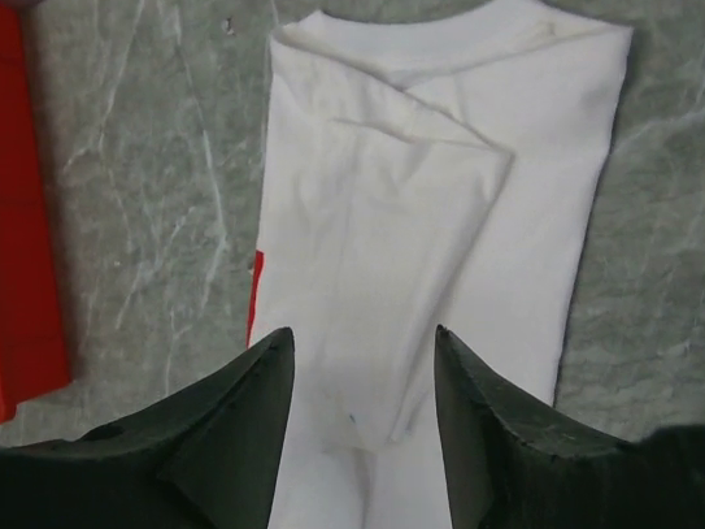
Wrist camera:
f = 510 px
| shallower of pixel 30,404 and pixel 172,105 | pixel 172,105 |
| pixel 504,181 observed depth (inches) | 12.5 |
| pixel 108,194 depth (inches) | 20.2 |
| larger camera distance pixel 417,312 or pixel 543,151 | pixel 417,312 |
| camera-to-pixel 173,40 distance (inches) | 17.7 |
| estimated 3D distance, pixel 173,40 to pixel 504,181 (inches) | 12.4 |
